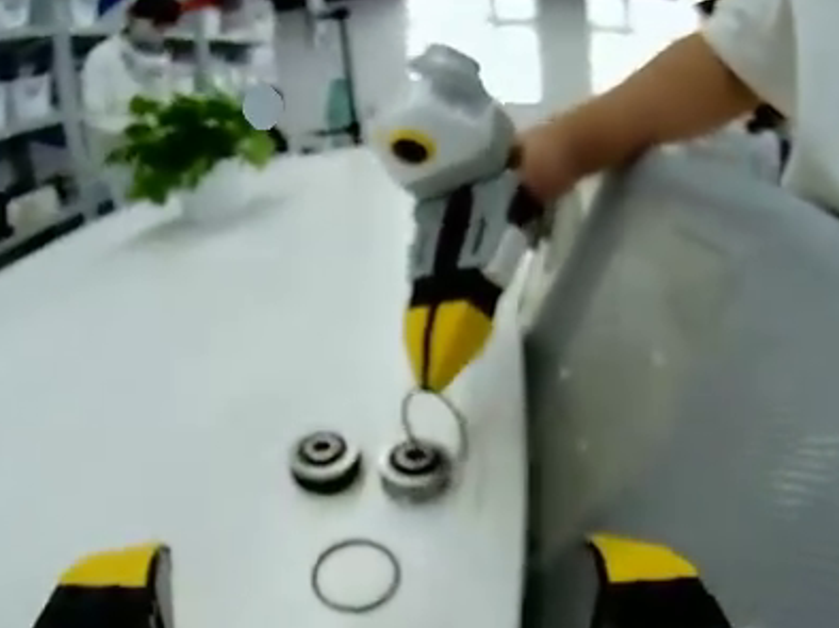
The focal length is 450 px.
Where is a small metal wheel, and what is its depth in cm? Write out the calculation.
Pixel: (324, 463)
Opposite edges: (290, 463), (360, 463)
Size in the image = 360 - 290 = 70 px
True size: about 4.1 cm
Distance = focal length * true size / size in the image = 450 * 4.1 / 70 = 26.4 cm
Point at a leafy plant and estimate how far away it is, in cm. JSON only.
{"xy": [184, 135], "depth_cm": 75.8}
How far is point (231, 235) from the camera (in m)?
0.783
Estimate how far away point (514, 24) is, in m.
3.824
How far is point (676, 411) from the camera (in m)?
0.195
